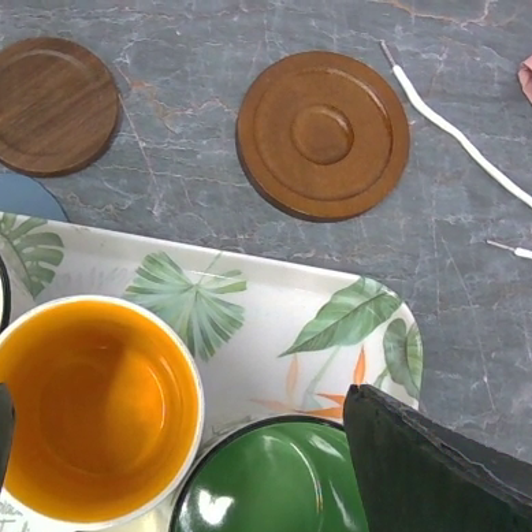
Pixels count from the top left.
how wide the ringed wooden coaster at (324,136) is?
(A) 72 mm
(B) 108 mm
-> (B)
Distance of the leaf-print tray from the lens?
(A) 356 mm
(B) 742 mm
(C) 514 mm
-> (A)
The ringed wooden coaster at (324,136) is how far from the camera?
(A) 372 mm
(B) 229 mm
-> (A)
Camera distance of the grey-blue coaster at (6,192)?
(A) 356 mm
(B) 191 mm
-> (A)
